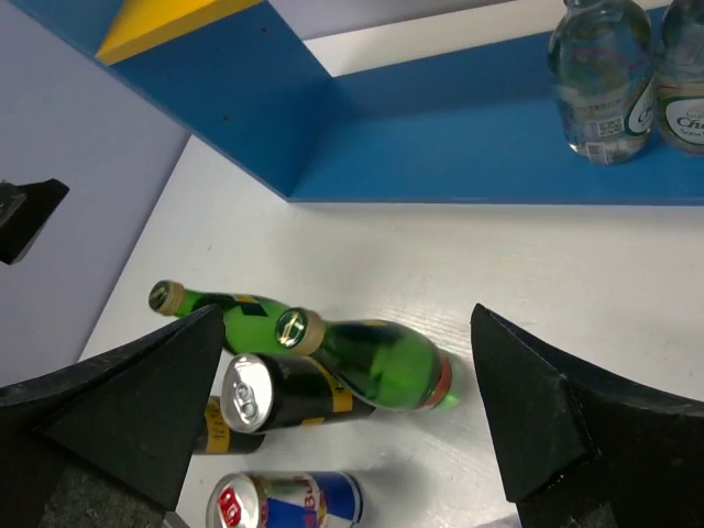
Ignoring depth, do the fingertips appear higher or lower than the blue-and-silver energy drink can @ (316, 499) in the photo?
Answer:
higher
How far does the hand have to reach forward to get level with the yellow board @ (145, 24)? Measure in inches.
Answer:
11 inches
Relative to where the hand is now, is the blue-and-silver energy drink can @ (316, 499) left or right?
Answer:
left
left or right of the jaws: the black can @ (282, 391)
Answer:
left
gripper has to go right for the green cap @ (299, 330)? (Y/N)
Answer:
N
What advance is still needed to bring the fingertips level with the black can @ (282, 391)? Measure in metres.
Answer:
0.04 metres
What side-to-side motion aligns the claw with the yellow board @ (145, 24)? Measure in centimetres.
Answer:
17 centimetres left
